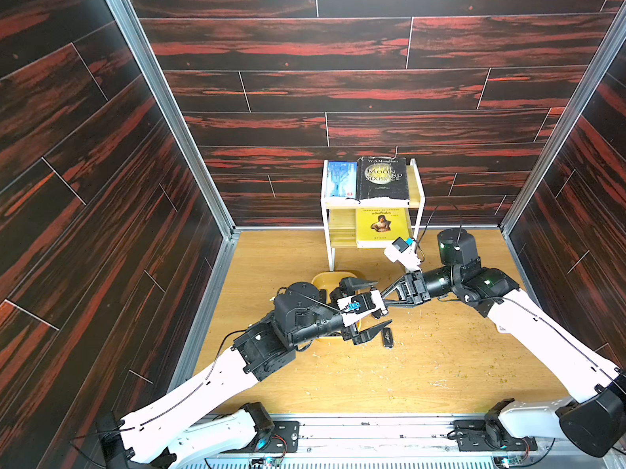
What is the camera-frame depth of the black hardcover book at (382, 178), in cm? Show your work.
Actual size ≈ 15.7 cm
Edge pixels: (356, 178), (408, 178)
Apparent size = 408 - 356 = 52 px
Focal length ≈ 290 px
Distance = focal length × actual size / apparent size = 290 × 15.7 / 52 = 87.6 cm
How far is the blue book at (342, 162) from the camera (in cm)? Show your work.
Actual size ≈ 9.3 cm
Edge pixels: (328, 162), (357, 162)
Apparent size = 357 - 328 = 29 px
Distance = focal length × actual size / apparent size = 290 × 9.3 / 29 = 93.0 cm
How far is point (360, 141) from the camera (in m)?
0.948
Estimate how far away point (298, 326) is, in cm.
48.9
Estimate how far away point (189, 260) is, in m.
0.988
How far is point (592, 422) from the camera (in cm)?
40.8
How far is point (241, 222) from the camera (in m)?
1.263
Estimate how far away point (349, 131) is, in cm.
91.4
